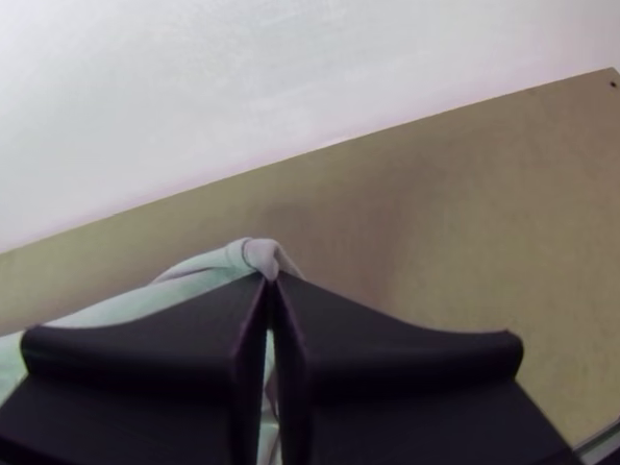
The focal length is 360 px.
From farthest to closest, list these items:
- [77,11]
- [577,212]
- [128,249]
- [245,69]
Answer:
[128,249], [245,69], [577,212], [77,11]

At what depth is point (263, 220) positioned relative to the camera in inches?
8.89

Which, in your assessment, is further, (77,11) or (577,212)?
(577,212)

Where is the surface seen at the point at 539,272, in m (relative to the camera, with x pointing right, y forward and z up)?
(0.127, 0.168, -0.026)

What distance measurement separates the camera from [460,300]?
175mm

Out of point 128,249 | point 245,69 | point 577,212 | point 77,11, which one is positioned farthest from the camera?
point 128,249

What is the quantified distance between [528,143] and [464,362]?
21.6 cm

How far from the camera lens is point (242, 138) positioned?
258 mm

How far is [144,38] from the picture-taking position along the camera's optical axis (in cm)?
17.4

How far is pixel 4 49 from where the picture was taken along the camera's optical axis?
0.144 m

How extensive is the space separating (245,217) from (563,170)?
0.697 feet

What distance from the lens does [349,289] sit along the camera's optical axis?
0.193 m

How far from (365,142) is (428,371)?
0.209 metres

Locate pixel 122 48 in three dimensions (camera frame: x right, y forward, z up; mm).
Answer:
(-114, 176, 111)

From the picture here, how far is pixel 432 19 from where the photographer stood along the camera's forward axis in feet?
0.664

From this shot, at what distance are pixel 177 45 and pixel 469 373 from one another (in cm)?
21.9

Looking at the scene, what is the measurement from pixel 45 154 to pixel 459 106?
0.321 meters

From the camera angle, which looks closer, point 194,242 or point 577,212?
point 577,212

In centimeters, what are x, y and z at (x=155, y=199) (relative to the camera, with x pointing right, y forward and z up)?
(-12.4, 26.9, 2.5)

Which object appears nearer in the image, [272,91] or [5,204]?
[272,91]

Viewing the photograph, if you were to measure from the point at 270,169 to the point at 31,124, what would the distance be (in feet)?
0.615

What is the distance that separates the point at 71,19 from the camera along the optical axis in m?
0.147

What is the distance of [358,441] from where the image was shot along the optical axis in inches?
1.41
